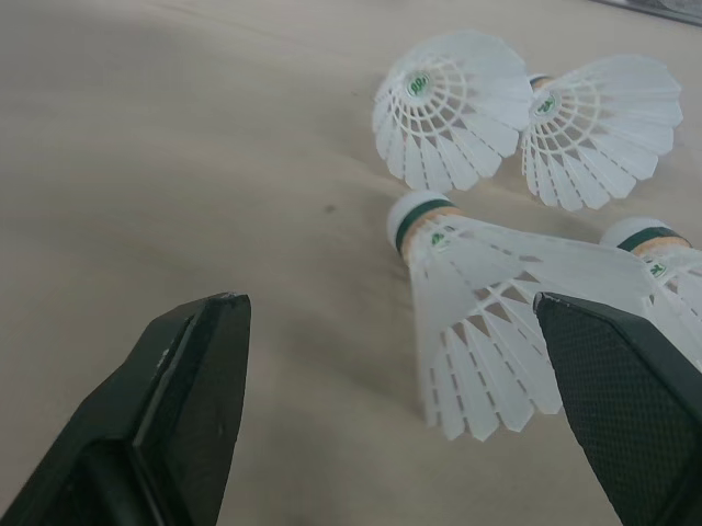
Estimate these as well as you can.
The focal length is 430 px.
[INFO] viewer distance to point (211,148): 0.171 m
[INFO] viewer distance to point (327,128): 0.194 m
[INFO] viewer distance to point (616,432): 0.072 m
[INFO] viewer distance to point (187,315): 0.076 m
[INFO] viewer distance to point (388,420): 0.109 m
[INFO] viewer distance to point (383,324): 0.130 m
